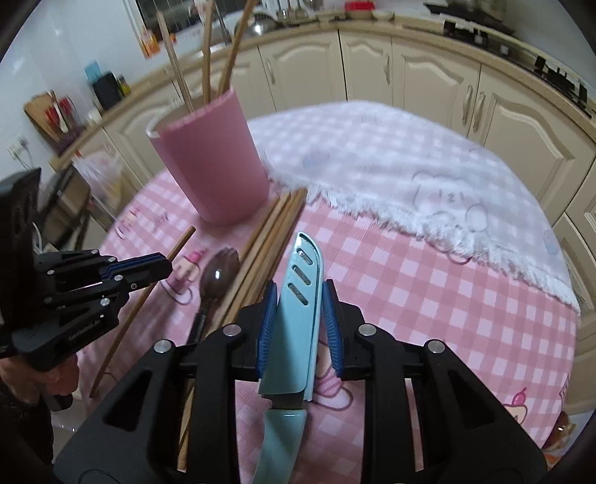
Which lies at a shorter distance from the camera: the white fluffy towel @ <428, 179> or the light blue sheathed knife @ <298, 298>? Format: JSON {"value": "light blue sheathed knife"}
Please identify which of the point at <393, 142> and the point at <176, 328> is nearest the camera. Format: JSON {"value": "point at <176, 328>"}
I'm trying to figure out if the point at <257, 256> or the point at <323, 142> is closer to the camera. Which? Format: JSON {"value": "point at <257, 256>"}
